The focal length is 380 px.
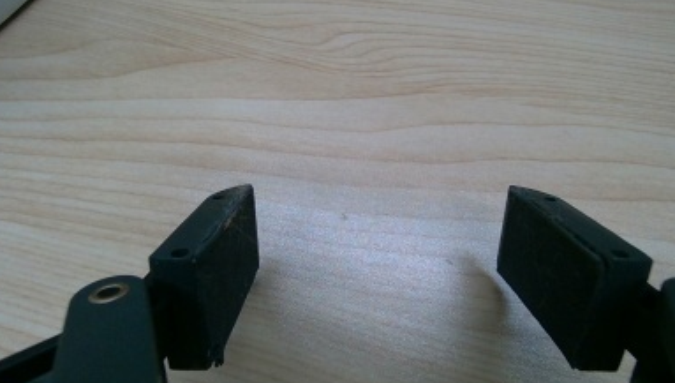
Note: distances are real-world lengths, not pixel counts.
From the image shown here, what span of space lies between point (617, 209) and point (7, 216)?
191 millimetres

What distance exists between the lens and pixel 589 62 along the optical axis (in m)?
0.154

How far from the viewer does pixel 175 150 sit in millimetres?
133

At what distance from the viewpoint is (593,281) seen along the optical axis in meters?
0.062

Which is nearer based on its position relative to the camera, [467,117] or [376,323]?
[376,323]

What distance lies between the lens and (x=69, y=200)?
0.403ft

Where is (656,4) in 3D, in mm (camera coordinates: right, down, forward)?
(149, -87, 174)

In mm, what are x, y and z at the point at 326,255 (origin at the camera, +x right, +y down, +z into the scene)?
(-3, 19, 112)

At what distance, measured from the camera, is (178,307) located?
0.215ft

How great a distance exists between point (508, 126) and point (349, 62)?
0.216 ft

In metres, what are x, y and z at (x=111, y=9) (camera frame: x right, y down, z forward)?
(-0.101, -0.081, 0.174)

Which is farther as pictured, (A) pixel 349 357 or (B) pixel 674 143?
(B) pixel 674 143

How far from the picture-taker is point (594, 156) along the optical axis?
130 mm

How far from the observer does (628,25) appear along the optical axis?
16.7 cm

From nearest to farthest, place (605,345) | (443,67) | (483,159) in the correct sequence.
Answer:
(605,345)
(483,159)
(443,67)

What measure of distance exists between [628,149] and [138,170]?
169 mm

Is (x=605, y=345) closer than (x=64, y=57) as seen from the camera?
Yes

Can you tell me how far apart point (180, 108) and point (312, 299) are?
0.087 m

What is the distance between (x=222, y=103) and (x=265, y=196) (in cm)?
4.5

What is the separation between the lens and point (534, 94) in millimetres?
145

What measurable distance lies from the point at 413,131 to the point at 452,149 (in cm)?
1.5

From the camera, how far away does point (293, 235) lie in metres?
0.116

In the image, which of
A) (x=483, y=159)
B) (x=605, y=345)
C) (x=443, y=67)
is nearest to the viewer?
(x=605, y=345)
